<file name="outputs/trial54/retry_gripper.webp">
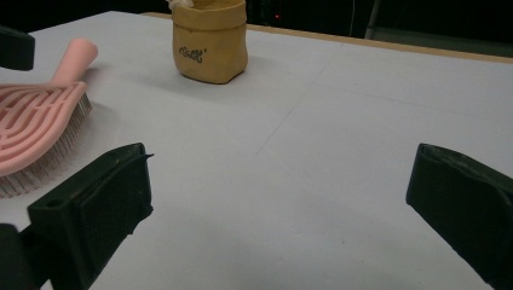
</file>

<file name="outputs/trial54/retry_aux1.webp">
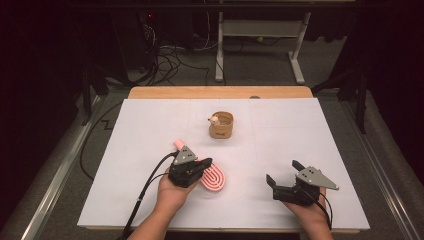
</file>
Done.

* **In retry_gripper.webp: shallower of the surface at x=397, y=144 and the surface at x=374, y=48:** the surface at x=397, y=144
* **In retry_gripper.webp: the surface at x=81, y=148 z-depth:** 207 mm
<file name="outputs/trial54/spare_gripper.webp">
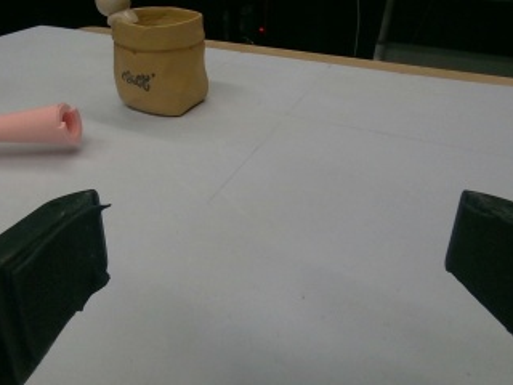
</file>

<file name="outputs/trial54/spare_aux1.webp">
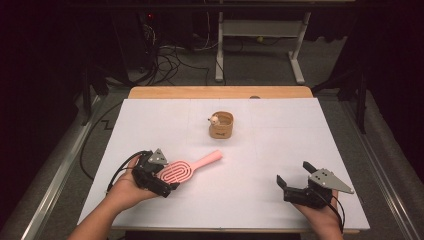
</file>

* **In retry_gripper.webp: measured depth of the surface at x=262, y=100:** 260 mm
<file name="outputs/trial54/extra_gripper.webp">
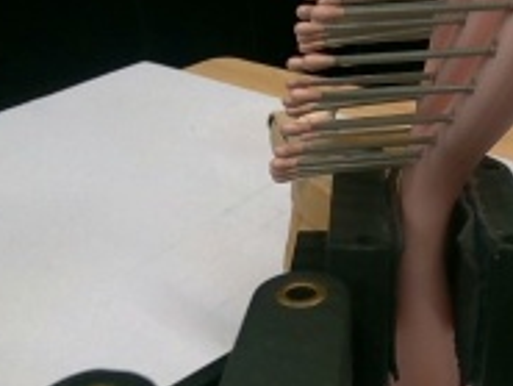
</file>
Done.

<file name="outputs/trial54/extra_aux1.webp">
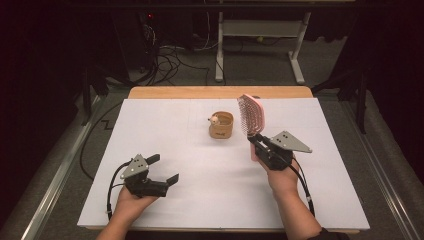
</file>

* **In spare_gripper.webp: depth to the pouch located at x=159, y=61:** 277 mm
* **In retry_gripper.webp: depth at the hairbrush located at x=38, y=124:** 183 mm
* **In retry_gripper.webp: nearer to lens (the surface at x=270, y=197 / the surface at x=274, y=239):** the surface at x=274, y=239
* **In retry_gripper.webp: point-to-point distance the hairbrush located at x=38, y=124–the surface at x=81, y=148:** 33 mm
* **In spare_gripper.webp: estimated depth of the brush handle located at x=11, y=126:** 238 mm
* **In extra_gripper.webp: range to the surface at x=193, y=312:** 292 mm
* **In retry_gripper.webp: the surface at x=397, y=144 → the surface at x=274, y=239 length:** 130 mm
